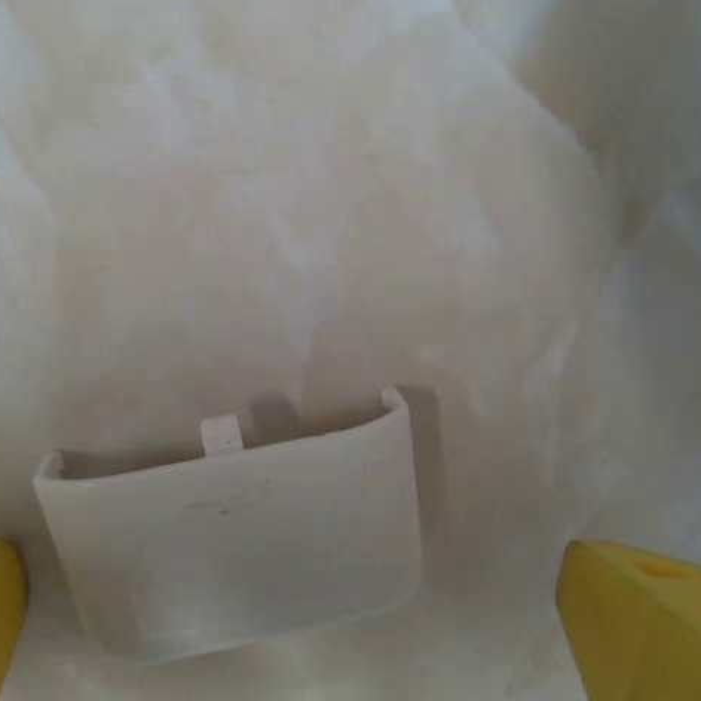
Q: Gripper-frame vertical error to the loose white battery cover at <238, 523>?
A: up: 0.014m
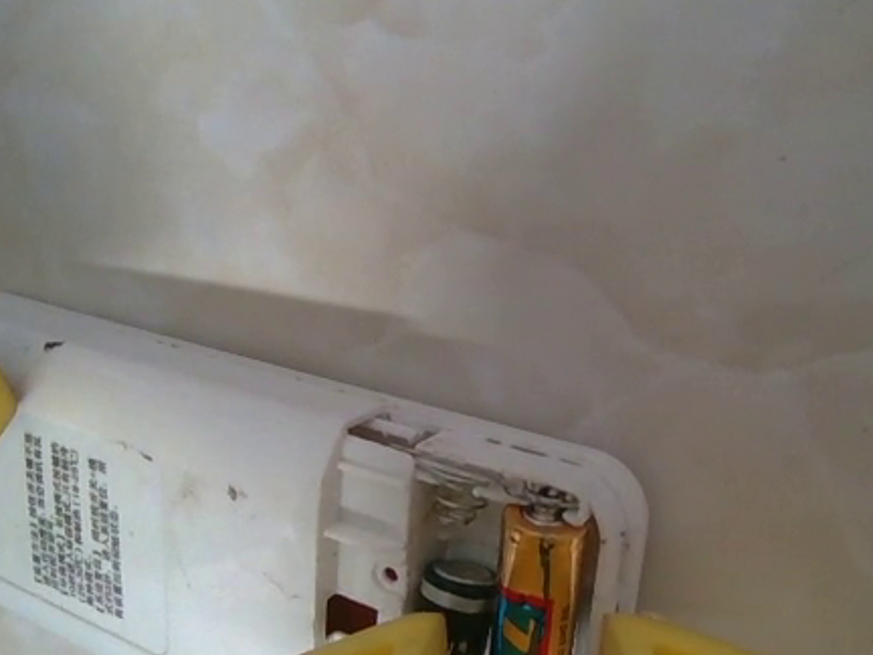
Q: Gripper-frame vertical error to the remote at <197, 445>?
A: up: 0.014m
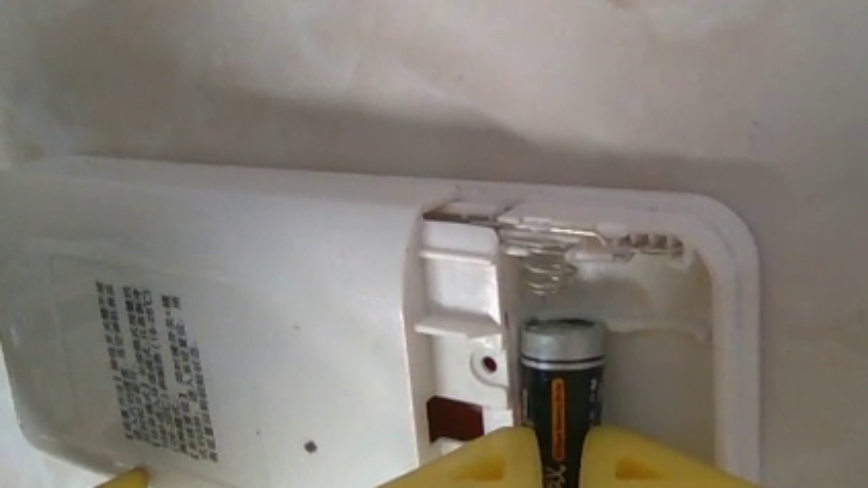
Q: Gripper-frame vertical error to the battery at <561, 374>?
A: up: 0.010m
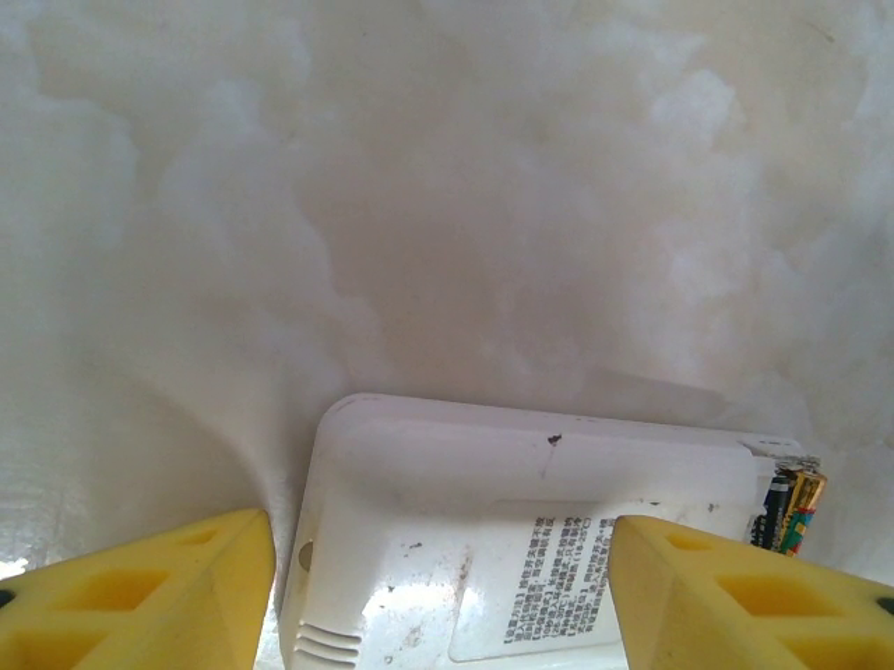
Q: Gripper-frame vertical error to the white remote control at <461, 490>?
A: up: 0.010m
